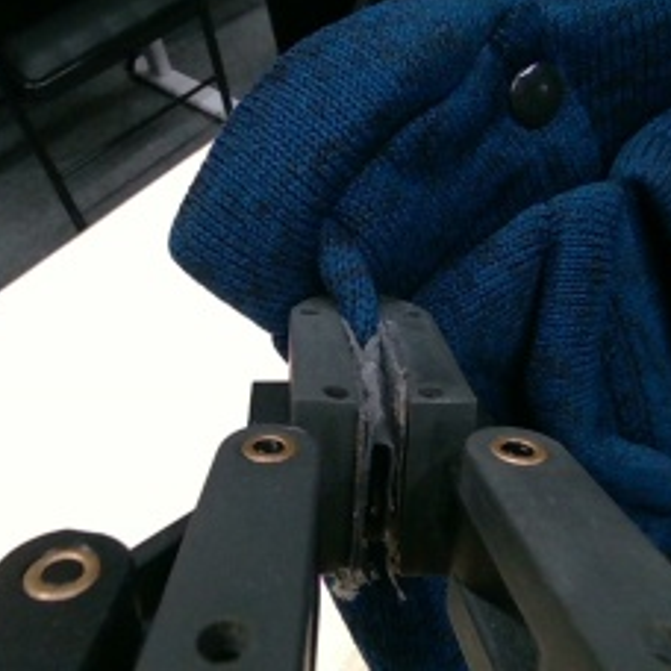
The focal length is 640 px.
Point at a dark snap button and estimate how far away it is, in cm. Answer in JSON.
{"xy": [537, 92], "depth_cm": 12.6}
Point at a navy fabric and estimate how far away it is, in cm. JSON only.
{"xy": [657, 251], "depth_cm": 12.9}
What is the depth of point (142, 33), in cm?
119.7
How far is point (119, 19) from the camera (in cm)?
117.3
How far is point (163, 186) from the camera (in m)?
0.445
